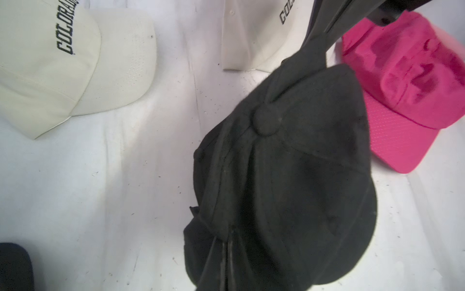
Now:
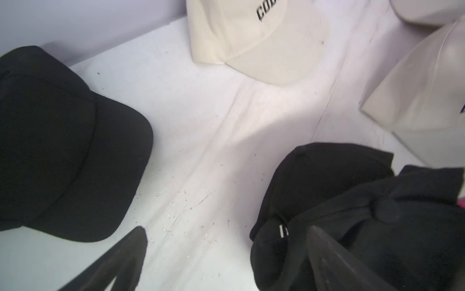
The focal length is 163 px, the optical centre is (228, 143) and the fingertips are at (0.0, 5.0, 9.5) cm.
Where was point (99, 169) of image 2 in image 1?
out of view
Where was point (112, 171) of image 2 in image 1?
out of view
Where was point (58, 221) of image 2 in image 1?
out of view
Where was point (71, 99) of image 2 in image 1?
out of view
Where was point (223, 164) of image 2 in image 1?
[133, 212]
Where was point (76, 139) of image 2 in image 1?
out of view
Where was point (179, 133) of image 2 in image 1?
[65, 223]
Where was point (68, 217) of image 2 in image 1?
out of view
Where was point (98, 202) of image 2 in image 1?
out of view
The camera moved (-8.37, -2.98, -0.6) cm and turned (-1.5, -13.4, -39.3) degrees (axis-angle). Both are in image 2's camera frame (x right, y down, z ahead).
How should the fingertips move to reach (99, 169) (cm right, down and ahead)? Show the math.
Same point in image 1: out of view, so can't triangulate
Depth by eye ≈ 20.6 cm
Right of the camera ≈ -16.4 cm
Down from the camera ≈ 3.1 cm
Offset = (right, down, depth) - fingertips = (-16.4, 3.1, 20.6) - (0.0, 5.0, 9.5) = (-16.4, -1.9, 11.1) cm
Between the fingers? no
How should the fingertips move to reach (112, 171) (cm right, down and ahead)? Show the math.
Same point in image 1: out of view, so can't triangulate
Depth by eye ≈ 20.6 cm
Right of the camera ≈ -14.8 cm
Down from the camera ≈ 3.4 cm
Offset = (right, down, depth) - fingertips = (-14.8, 3.4, 20.6) - (0.0, 5.0, 9.5) = (-14.8, -1.6, 11.1) cm
Between the fingers? no
